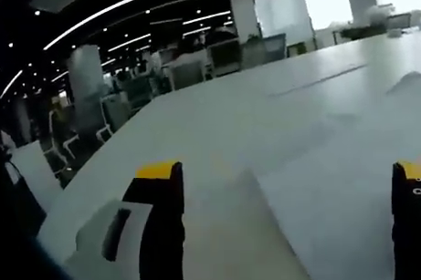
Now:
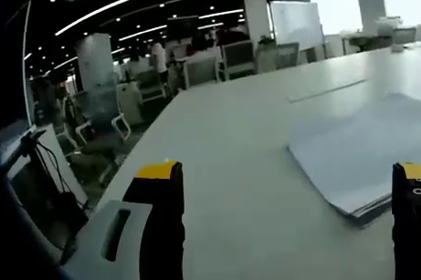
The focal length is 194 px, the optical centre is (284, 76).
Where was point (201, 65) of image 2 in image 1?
[187, 68]
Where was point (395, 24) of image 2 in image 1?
[388, 12]
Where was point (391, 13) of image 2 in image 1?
[382, 1]
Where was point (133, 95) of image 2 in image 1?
[123, 105]
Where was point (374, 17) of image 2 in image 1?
[365, 7]
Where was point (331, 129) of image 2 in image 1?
[328, 133]
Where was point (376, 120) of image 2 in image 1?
[396, 114]
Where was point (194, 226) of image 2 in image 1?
out of view
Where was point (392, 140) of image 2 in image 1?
out of view
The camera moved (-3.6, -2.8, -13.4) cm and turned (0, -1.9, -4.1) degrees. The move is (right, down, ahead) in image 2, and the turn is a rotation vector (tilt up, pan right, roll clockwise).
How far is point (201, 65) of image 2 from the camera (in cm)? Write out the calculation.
Match in image 1: (187, 68)
Lens distortion: too large to triangulate
Depth by eye ≈ 215.9 cm
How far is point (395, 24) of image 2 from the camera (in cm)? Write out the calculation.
Match in image 1: (388, 12)
Lens distortion: too large to triangulate
Depth by eye ≈ 217.5 cm
